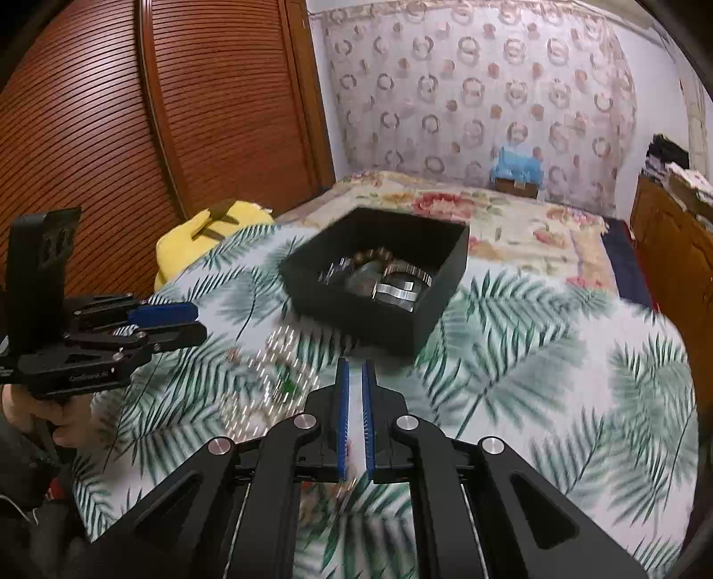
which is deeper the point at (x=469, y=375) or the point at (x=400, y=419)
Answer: the point at (x=469, y=375)
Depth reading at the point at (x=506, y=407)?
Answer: 15.7 centimetres
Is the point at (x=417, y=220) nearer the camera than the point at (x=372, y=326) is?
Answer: no
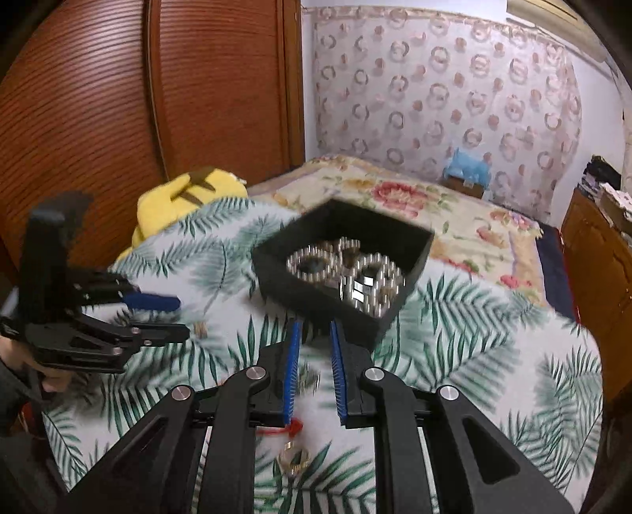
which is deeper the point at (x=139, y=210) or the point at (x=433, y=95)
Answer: the point at (x=433, y=95)
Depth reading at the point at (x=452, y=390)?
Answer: 6.4 centimetres
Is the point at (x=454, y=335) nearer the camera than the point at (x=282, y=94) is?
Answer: yes
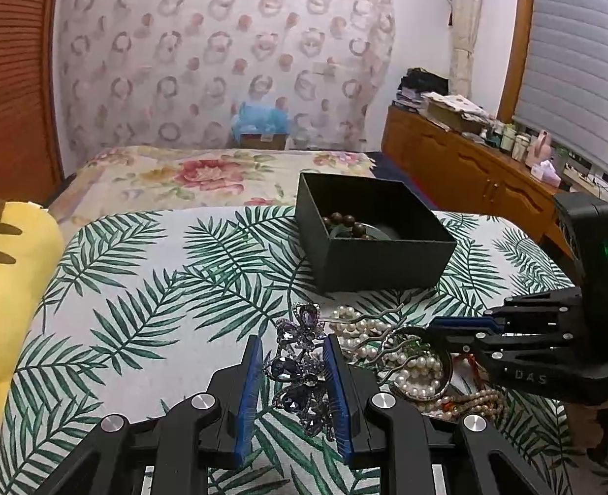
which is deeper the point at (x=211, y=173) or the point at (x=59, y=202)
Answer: the point at (x=211, y=173)
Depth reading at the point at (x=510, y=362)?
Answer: 13.0 centimetres
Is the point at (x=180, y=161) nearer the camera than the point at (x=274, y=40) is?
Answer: yes
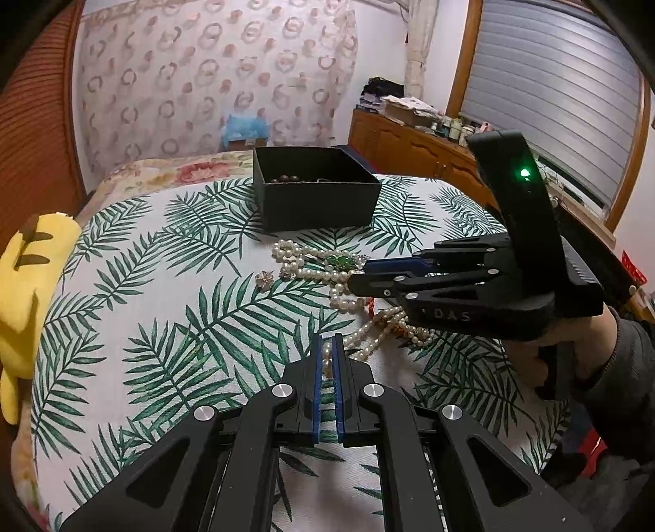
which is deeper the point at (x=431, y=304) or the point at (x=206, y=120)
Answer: the point at (x=206, y=120)
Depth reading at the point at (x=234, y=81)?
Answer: 141.1 centimetres
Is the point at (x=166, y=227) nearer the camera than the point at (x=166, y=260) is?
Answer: no
